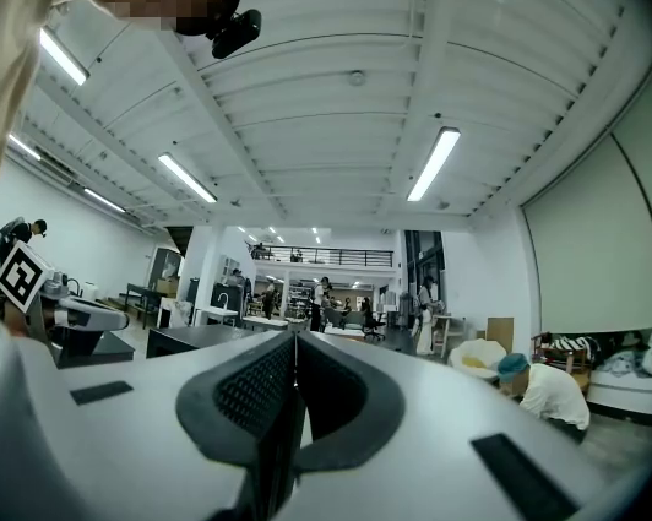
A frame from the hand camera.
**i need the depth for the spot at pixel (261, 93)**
approximately 1.23 m

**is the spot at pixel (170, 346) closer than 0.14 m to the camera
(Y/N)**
N

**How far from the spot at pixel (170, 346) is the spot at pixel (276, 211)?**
approximately 3.16 m

